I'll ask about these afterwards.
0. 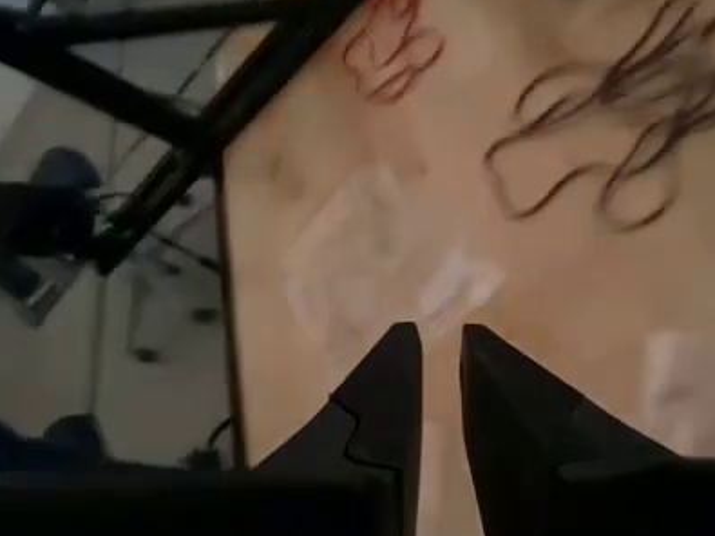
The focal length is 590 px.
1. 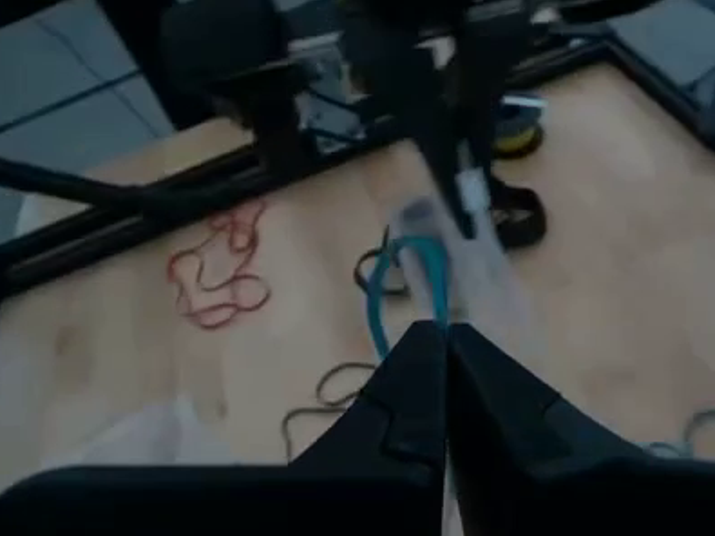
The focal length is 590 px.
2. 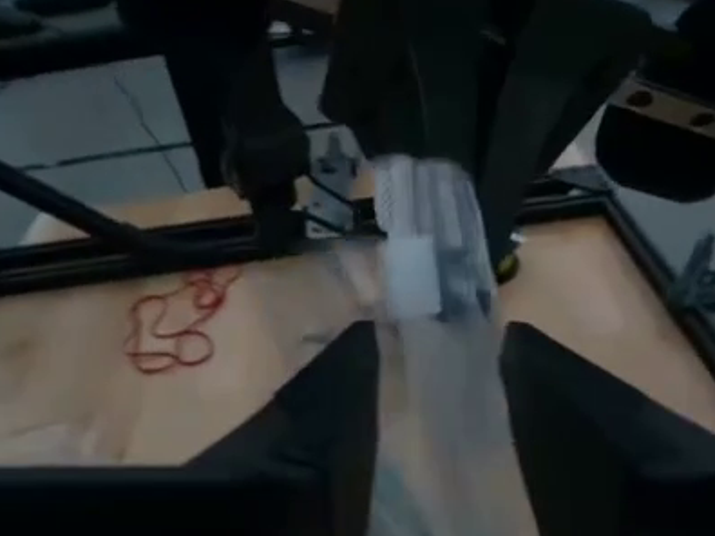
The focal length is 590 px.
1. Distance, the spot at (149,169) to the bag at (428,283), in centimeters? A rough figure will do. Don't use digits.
Two hundred sixty-three centimetres.
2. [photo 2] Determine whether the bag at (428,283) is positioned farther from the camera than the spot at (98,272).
No.
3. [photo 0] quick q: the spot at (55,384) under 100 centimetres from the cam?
No.
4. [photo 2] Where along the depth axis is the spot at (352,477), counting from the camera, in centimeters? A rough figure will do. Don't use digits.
Eight centimetres.
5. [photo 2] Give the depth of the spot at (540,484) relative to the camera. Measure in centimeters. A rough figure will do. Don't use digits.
Eight centimetres.
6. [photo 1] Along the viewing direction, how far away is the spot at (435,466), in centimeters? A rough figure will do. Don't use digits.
Six centimetres.
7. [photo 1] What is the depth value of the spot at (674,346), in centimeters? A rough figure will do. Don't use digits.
Forty-one centimetres.
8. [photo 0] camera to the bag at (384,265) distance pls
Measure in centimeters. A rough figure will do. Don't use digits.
Forty-four centimetres.
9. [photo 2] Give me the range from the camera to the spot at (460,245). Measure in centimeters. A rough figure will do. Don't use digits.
Twelve centimetres.
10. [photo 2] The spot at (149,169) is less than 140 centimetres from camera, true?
No.
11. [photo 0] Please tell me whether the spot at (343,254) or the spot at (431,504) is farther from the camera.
The spot at (343,254).
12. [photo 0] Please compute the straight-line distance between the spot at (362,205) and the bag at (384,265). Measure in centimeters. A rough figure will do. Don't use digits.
Seven centimetres.
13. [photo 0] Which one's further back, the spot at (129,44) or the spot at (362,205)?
The spot at (129,44).
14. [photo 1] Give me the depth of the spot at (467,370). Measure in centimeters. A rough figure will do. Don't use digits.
Eight centimetres.
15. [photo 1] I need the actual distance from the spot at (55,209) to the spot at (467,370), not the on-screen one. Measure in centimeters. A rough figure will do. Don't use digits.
Seventy-five centimetres.
